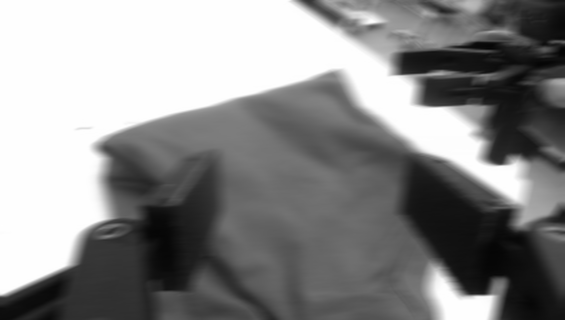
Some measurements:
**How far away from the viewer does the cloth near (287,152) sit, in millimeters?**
255

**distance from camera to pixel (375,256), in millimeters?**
218

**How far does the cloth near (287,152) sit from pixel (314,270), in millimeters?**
104

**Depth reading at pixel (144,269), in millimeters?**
55

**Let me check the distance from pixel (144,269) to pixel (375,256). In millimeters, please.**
196

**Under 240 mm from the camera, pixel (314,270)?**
yes

